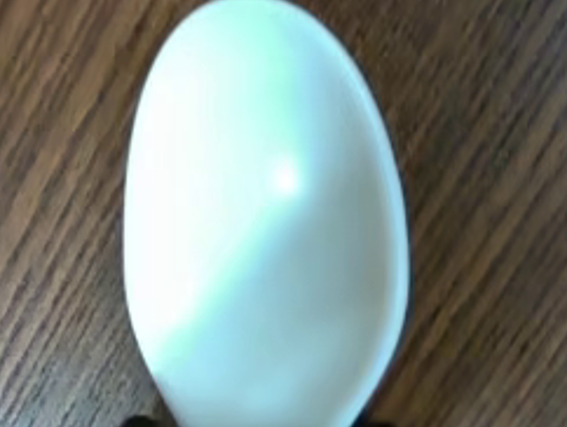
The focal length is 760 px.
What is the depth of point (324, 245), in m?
0.087
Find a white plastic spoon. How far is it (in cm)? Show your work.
Location: (268, 245)
Edge pixels: (127, 297), (406, 297)
Span in pixels = 406 - 127 = 279 px
True span ≈ 3.3 cm
Depth = focal length × true span / span in pixels = 760 × 3.3 / 279 = 9.0 cm
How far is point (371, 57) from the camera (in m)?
0.095
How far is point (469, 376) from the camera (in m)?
0.098
